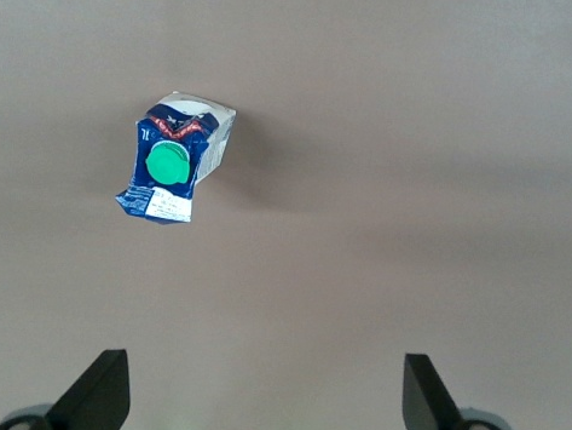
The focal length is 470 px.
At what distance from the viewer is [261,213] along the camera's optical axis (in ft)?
1.926

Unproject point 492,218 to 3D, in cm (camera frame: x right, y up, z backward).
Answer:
(26.3, -0.4, -58.4)

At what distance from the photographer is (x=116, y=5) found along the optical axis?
1.659 ft

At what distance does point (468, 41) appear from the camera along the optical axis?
0.511 metres

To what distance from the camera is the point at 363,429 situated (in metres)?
0.702

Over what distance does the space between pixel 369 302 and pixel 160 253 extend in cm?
28.2

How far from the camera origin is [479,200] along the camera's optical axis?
576 mm

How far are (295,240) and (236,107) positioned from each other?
181 millimetres

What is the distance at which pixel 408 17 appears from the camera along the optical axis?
0.504 metres

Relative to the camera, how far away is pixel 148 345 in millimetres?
657

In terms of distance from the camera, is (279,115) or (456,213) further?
(456,213)

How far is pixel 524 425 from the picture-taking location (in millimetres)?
697

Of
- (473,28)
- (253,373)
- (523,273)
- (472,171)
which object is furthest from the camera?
(253,373)

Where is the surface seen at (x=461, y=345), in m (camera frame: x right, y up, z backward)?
(0.245, -0.182, -0.650)

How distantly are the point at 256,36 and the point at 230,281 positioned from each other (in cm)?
30.7

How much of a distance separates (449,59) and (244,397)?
529 mm

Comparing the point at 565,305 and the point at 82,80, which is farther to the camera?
the point at 565,305

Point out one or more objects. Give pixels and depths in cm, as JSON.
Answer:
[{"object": "milk", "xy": [175, 156], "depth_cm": 36.8}]
